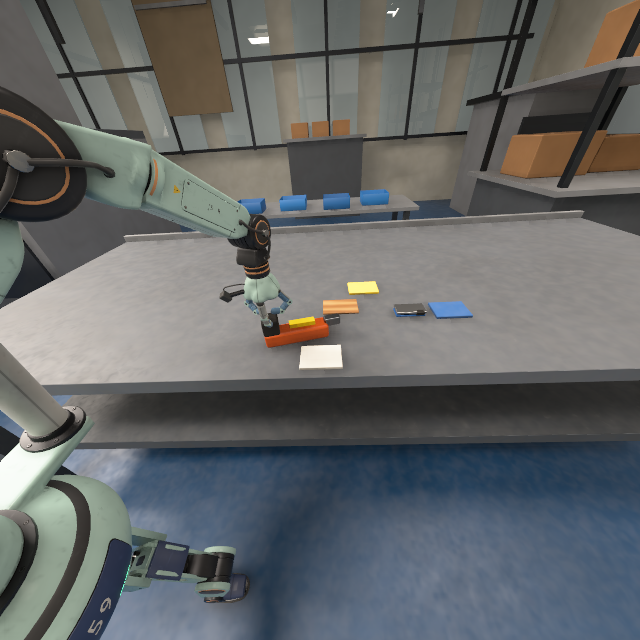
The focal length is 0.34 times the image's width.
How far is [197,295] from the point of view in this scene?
1048 mm

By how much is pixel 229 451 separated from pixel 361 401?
0.817 m

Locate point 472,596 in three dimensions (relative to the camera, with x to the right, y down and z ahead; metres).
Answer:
(0.558, 1.012, 0.888)

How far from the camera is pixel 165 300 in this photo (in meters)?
1.029

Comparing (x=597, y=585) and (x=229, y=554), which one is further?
(x=597, y=585)

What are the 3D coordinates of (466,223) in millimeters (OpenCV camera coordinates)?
(981, -646, 1625)

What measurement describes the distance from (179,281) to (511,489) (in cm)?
186.0

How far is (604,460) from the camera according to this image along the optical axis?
3.995 feet

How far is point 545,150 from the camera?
2463 millimetres

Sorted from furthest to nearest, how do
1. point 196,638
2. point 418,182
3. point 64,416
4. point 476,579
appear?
point 418,182
point 476,579
point 196,638
point 64,416

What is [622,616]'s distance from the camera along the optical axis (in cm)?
83.4

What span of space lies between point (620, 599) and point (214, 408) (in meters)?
1.694

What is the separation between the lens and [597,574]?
914 mm

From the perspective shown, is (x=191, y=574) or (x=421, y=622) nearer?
(x=191, y=574)

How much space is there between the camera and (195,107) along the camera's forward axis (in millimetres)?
4799

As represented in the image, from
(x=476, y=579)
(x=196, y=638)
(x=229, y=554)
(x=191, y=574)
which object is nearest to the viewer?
(x=191, y=574)

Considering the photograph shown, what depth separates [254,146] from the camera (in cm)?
519.7

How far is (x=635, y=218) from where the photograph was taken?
2278mm

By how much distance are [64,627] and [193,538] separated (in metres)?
0.951

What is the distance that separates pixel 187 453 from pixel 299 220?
4.791m

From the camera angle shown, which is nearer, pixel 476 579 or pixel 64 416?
pixel 64 416

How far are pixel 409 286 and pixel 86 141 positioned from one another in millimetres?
976

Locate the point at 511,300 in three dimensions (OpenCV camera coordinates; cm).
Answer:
(69.9, -7.1, 88.6)
